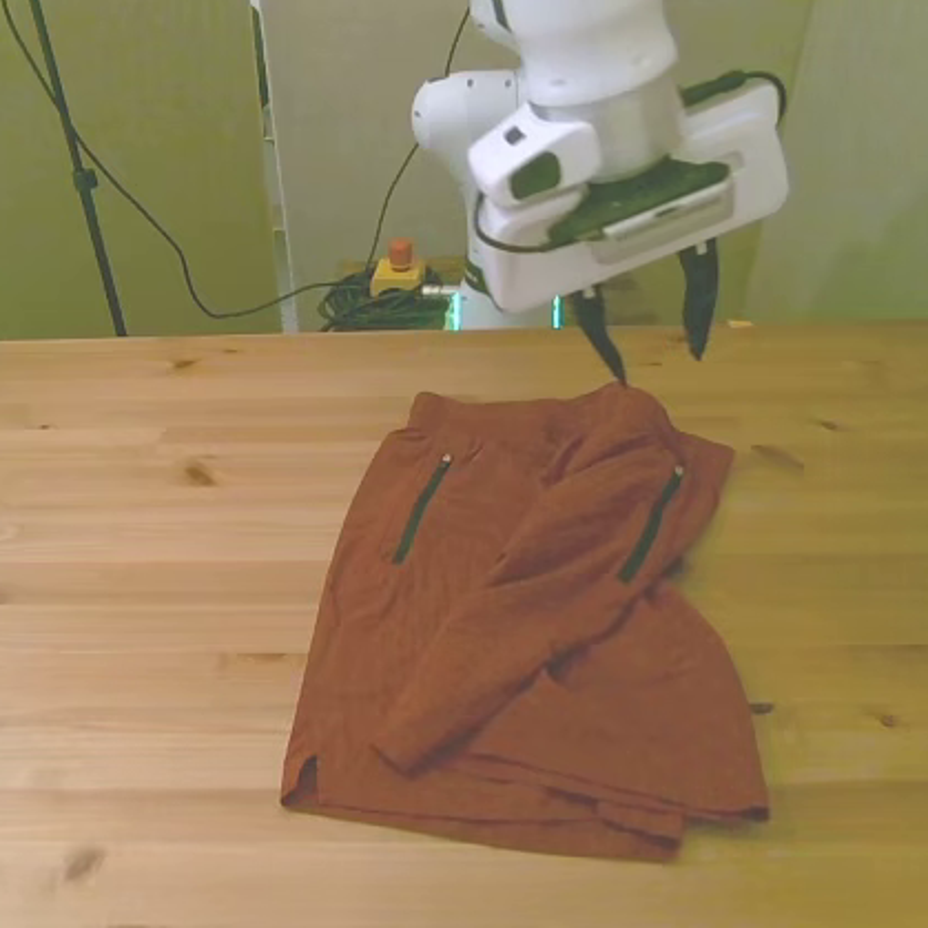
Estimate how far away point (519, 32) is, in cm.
46.9
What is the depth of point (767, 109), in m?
0.525
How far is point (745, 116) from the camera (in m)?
0.512
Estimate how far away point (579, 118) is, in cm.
48.0
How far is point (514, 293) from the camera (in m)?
0.559
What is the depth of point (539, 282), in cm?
55.6
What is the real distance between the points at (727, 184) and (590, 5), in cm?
15.4
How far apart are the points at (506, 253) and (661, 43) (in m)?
0.144
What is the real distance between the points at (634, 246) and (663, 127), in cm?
8.2
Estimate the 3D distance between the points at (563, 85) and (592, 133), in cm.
3.1
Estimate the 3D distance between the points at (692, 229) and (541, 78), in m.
0.144
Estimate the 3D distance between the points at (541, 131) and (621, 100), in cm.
4.7
